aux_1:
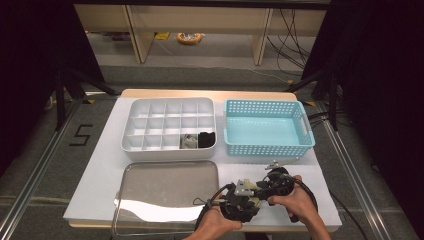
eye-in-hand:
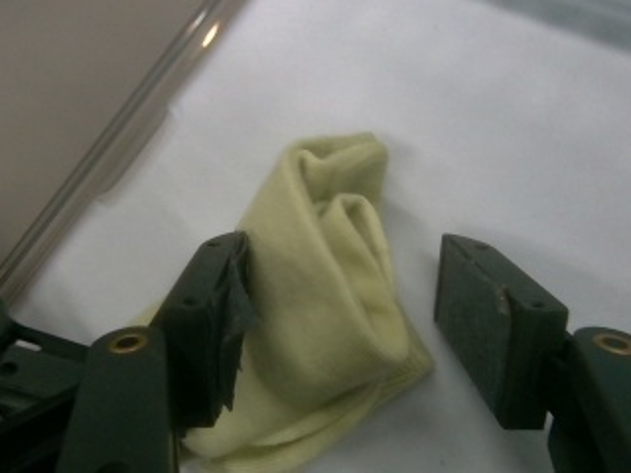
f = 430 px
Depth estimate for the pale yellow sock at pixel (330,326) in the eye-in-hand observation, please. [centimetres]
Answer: 8.1
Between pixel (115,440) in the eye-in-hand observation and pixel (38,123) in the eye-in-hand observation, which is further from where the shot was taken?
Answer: pixel (38,123) in the eye-in-hand observation
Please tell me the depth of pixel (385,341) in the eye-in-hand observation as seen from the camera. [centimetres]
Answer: 8.1
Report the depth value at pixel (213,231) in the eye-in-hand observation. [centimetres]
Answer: 13.9
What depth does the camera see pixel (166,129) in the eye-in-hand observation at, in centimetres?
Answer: 15.9
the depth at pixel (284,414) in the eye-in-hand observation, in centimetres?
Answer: 9.0
